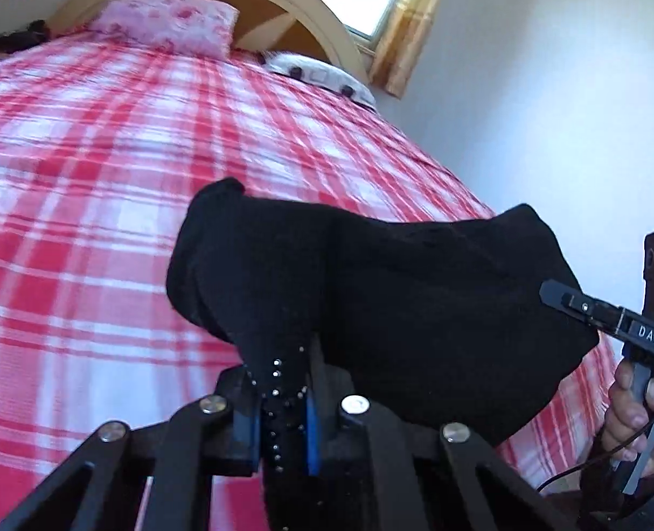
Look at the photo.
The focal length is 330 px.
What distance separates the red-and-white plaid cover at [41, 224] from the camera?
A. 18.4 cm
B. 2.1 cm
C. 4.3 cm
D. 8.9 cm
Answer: A. 18.4 cm
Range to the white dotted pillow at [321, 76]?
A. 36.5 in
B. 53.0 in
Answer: B. 53.0 in
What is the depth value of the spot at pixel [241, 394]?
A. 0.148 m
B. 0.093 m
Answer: B. 0.093 m
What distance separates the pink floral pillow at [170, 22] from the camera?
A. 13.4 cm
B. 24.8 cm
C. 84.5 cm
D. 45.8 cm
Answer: C. 84.5 cm
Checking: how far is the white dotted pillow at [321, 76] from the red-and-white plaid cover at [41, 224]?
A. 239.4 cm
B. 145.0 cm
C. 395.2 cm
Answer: B. 145.0 cm
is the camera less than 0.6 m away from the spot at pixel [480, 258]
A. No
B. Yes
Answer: B. Yes
